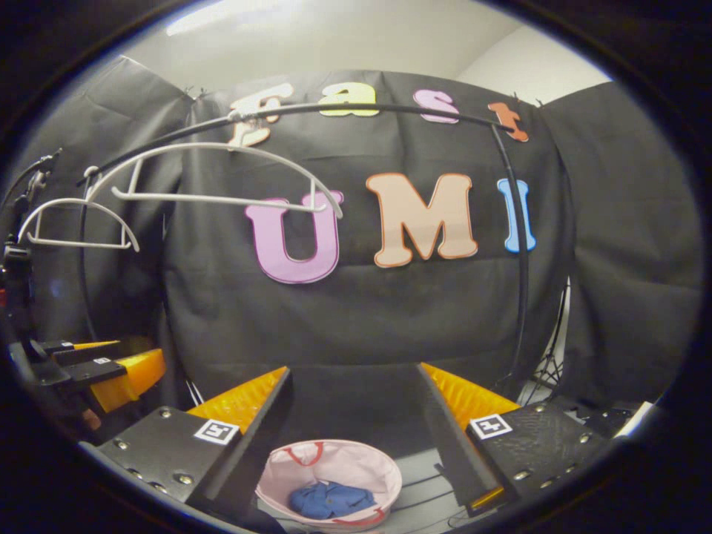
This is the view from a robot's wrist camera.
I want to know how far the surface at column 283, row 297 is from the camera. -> Approximately 66.9 cm
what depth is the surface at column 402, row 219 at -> Approximately 67.0 cm
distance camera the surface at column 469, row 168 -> Approximately 69.3 cm
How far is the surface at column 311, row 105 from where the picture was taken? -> Approximately 29.2 cm
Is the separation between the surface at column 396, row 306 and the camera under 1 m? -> Yes
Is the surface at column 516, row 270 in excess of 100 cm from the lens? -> No
